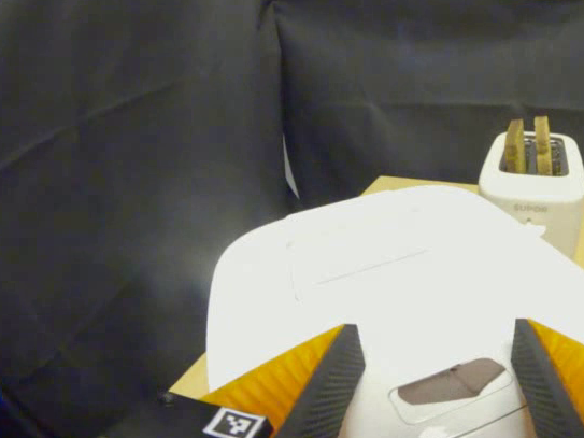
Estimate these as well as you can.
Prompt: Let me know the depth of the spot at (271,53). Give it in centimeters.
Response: Depth: 84 centimeters.

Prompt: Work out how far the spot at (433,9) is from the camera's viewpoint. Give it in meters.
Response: I'd say 0.56 meters.

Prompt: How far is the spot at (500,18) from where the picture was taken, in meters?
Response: It's 0.48 meters away.

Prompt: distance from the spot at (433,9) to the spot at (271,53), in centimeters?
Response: roughly 45 centimeters

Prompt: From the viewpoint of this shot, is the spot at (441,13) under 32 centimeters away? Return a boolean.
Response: false

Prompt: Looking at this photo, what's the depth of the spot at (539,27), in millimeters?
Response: Estimated at 435 millimeters.

